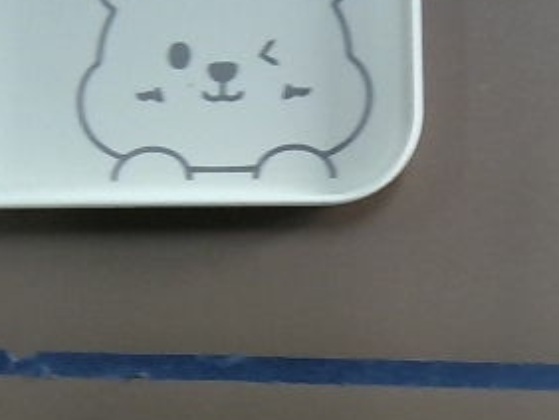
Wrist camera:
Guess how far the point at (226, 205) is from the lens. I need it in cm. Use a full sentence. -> The z-distance from the camera to the point at (226, 205) is 35.2 cm.
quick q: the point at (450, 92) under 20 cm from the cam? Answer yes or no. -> No
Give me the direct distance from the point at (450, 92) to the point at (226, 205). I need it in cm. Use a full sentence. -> The estimated distance from the point at (226, 205) to the point at (450, 92) is 9.5 cm.
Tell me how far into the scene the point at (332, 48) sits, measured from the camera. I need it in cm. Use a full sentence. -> Measured from the camera, the point at (332, 48) is 35.5 cm away.
